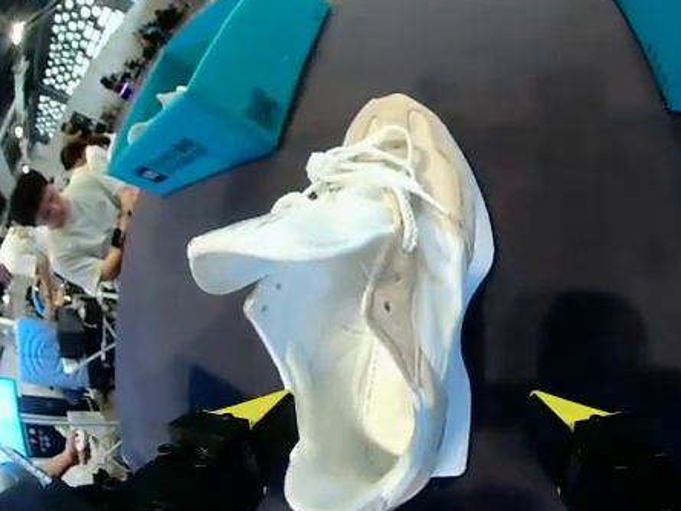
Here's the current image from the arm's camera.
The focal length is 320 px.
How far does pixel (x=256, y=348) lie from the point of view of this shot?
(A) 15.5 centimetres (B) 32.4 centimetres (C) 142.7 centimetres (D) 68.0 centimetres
B
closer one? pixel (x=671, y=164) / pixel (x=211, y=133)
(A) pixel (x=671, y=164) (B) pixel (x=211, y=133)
A
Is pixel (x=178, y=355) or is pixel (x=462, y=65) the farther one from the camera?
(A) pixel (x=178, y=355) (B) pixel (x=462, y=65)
A
